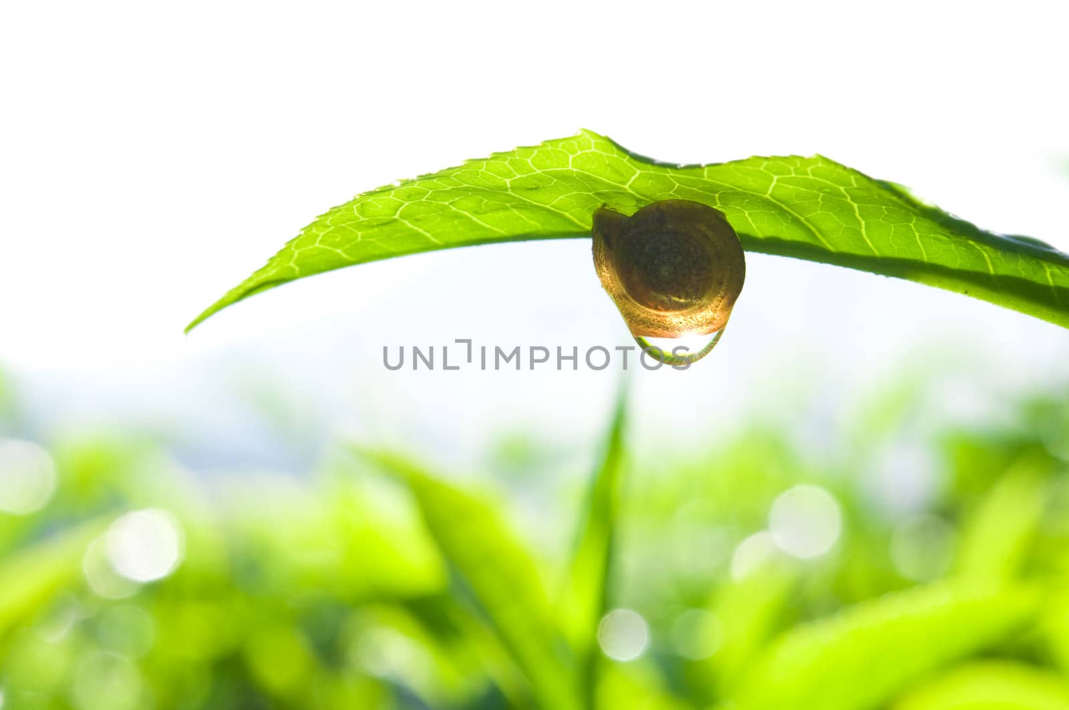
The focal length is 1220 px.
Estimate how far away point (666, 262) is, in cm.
9.9
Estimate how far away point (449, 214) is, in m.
0.099
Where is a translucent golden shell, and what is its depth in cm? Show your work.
Location: (669, 268)
Edges: (591, 230), (735, 298)
Apparent size = sqrt((735 - 591)^2 + (298 - 230)^2) = 159 px
True size: about 1.3 cm
Depth = focal length * true size / apparent size = 1220 * 1.3 / 159 = 10.0 cm
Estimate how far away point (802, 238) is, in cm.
9.9
